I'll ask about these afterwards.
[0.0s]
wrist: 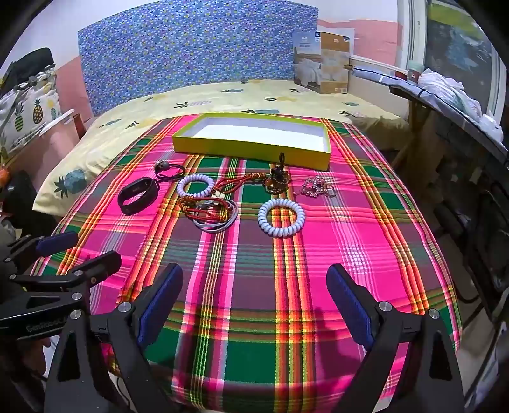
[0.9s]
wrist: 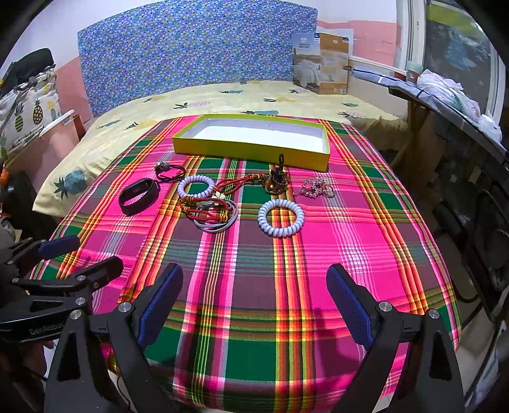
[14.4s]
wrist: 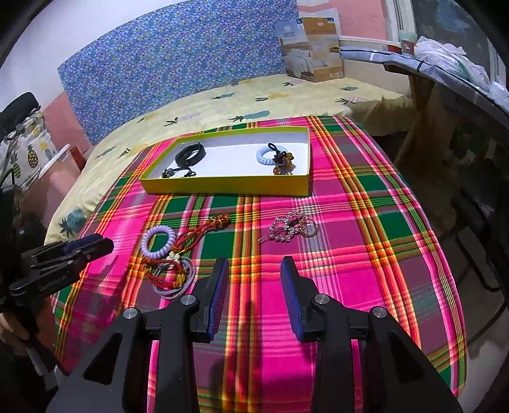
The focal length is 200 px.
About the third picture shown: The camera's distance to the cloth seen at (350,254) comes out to 176 millimeters.
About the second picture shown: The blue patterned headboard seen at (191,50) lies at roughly 1015 millimeters from the camera.
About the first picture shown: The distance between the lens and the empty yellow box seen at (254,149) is 297 millimeters.
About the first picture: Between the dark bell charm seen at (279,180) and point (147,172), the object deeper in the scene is point (147,172).
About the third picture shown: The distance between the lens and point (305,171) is 275 millimeters.
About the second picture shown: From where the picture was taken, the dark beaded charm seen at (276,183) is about 255 millimeters away.
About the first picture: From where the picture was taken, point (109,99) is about 1000 millimeters away.
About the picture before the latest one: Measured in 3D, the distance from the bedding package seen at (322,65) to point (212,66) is 814 millimeters.
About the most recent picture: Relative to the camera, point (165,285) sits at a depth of 184 millimeters.
